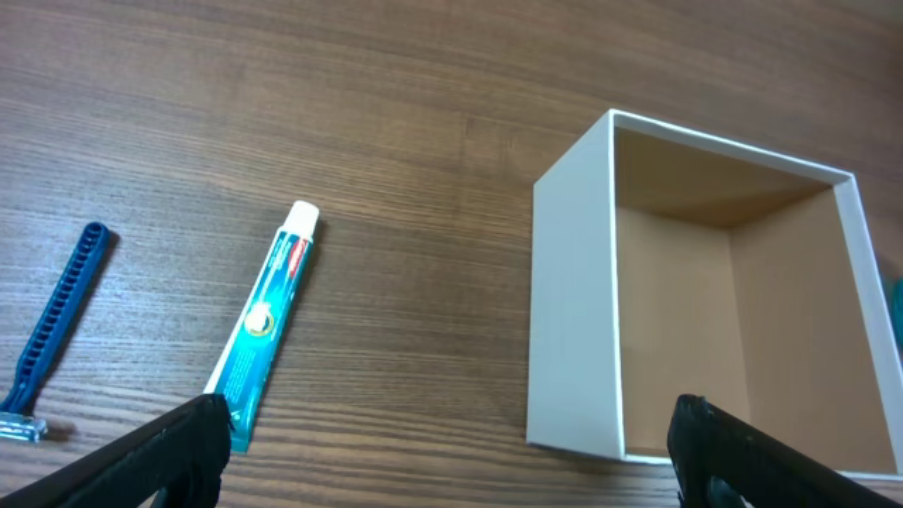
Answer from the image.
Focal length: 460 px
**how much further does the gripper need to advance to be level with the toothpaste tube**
12.2 centimetres

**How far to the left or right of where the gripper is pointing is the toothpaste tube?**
left by 11.7 centimetres

